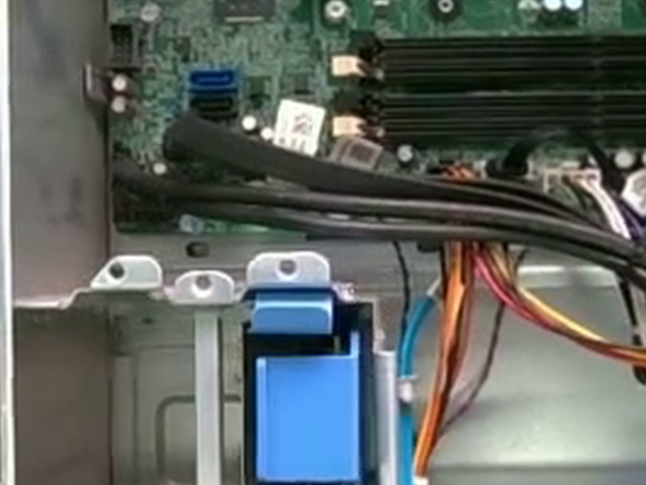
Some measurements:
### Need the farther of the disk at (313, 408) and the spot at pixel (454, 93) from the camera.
the spot at pixel (454, 93)

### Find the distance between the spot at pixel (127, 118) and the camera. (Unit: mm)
about 349 mm

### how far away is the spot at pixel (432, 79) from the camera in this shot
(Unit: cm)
about 33.6 cm

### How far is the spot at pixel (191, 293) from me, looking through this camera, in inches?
about 8.0 in

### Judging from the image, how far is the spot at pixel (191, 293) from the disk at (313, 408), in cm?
about 3.5 cm

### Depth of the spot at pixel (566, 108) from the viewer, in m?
about 0.333 m

